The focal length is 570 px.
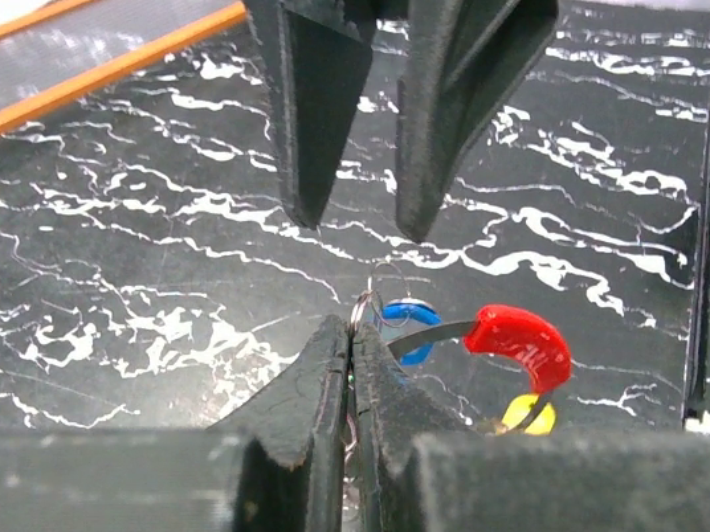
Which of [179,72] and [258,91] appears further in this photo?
[179,72]

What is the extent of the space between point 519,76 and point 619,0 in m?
0.560

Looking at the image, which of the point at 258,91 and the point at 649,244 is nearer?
the point at 649,244

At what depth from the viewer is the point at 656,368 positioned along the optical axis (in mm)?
297

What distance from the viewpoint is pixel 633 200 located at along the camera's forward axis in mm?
380

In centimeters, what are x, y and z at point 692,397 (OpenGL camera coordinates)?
(17.1, -6.7, -28.7)

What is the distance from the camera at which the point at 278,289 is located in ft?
1.150

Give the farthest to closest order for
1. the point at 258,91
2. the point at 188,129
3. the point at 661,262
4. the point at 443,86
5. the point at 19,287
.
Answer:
1. the point at 258,91
2. the point at 188,129
3. the point at 19,287
4. the point at 661,262
5. the point at 443,86

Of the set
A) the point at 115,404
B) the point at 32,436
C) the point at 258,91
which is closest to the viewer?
the point at 32,436

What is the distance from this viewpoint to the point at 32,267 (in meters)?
0.377

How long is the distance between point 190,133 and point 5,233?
0.154 m

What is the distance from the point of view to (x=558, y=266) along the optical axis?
34.6 cm

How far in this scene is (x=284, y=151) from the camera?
14.9 cm

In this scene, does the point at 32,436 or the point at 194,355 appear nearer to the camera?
the point at 32,436

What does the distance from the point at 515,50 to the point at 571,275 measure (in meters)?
0.212

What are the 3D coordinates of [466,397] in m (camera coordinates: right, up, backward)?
(0.057, -0.067, -0.293)

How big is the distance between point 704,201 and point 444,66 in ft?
1.064

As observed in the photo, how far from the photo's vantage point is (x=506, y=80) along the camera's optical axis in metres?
0.156

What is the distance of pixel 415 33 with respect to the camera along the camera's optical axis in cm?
12.7

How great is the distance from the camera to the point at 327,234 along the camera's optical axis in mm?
378

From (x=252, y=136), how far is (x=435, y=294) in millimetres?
211

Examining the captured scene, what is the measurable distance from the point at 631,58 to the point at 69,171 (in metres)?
0.480

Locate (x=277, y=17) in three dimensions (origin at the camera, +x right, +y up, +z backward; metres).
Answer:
(-0.019, 0.060, -0.138)
